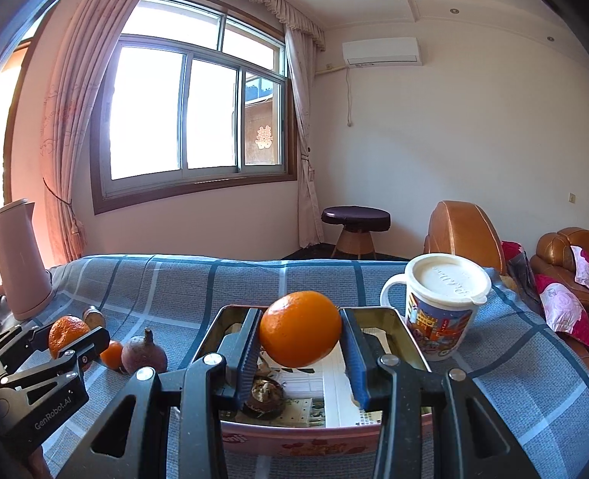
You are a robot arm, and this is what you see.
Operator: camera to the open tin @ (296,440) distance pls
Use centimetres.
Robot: approximately 11.1 cm
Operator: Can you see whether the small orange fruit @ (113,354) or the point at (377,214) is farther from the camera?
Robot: the point at (377,214)
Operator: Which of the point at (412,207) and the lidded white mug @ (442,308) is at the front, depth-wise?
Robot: the lidded white mug @ (442,308)
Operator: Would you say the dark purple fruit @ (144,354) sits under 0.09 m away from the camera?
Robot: no
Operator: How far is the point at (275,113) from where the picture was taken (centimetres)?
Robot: approximately 205.6 cm
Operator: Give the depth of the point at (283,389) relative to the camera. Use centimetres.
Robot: approximately 17.3 cm
